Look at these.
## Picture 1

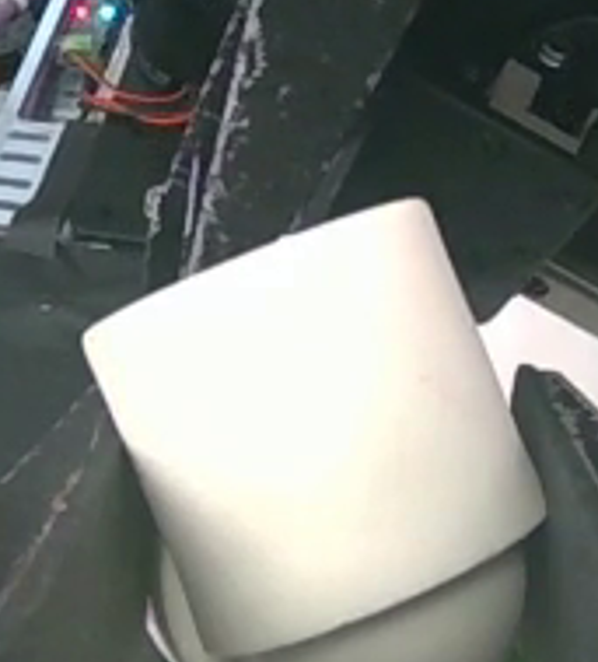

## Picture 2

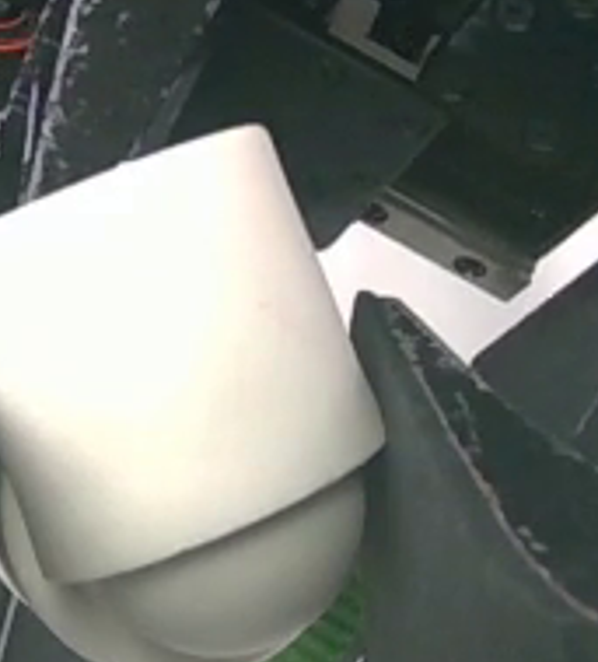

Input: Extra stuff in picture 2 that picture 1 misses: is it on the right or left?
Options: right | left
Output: right
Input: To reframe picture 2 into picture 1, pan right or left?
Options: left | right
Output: left
